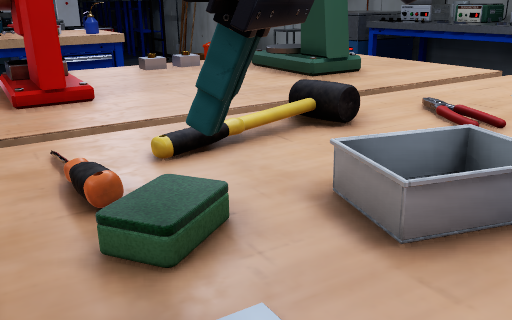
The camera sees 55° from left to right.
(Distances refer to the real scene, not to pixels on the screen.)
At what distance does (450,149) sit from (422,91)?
0.497 m

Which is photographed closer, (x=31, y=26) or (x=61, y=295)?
(x=61, y=295)

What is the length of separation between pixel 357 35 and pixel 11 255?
4100mm

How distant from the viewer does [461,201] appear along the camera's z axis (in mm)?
367

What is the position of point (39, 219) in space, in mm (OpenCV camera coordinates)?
(-184, 51, 416)

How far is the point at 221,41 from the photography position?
30.3 centimetres

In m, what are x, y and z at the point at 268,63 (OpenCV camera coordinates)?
(0.033, -0.258, 1.312)

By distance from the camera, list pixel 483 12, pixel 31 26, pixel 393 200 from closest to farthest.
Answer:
pixel 393 200 → pixel 31 26 → pixel 483 12

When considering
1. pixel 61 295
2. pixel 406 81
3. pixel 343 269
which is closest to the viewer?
pixel 61 295

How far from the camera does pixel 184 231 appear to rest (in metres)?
0.342

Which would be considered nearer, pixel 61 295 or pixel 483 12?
pixel 61 295

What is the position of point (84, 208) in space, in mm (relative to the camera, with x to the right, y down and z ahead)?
(-153, 43, 437)

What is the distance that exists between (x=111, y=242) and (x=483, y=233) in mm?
278

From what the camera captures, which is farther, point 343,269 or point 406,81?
point 406,81

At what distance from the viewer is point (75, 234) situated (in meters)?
0.388

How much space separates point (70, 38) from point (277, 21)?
2.850 meters

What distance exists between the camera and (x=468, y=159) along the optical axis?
49.6cm

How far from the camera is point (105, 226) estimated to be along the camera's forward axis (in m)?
0.346

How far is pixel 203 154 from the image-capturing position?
1.922 feet

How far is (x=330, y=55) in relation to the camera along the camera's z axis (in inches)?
46.10

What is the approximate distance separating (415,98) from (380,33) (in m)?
3.281

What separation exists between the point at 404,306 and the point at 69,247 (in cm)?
24.1

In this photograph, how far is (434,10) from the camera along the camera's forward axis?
3.775 m
